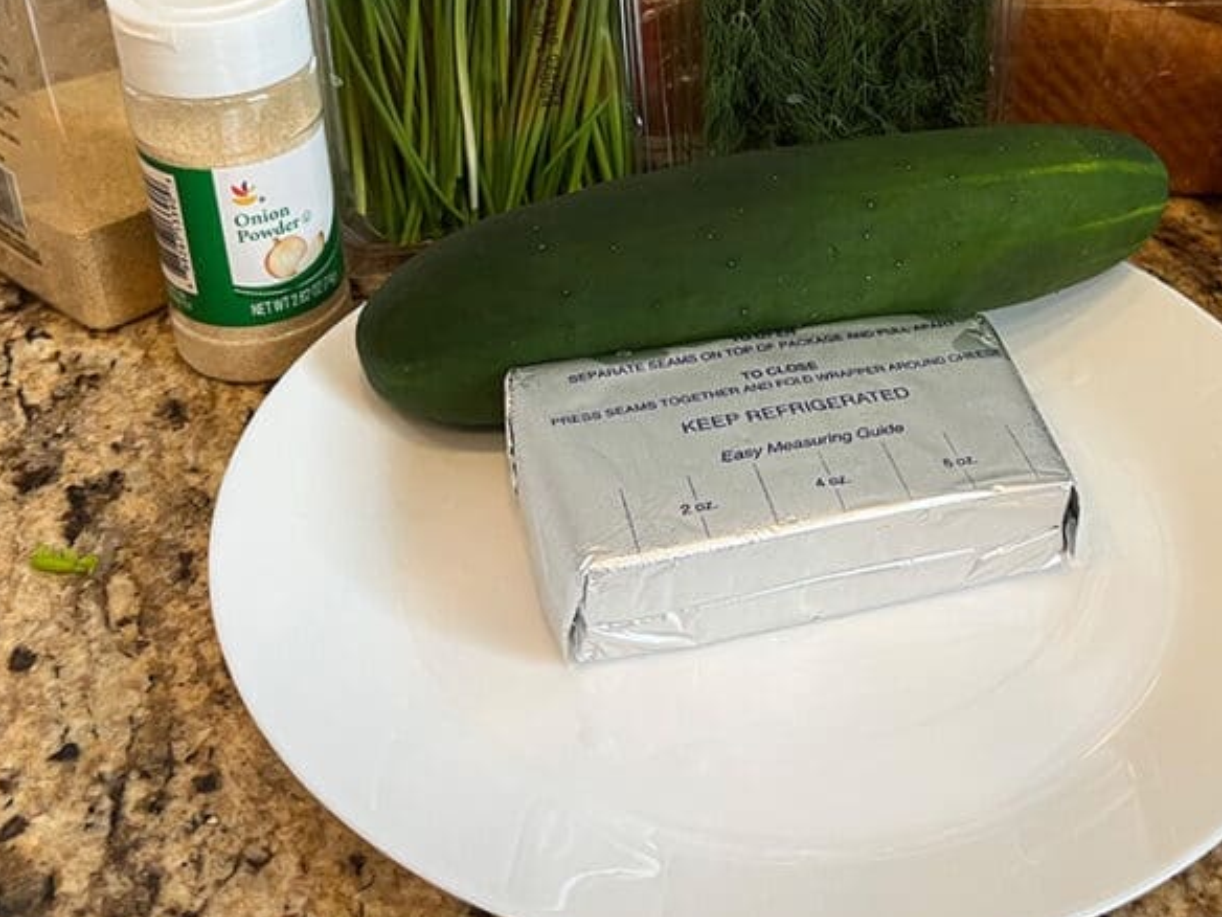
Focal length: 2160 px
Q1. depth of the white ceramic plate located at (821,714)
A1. about 0.479 m

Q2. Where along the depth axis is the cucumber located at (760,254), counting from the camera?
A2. about 0.542 m

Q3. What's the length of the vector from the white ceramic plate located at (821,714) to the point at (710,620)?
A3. about 0.033 m

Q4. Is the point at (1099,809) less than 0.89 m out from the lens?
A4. yep

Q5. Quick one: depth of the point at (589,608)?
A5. about 0.475 m

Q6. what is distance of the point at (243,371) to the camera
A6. about 0.567 m

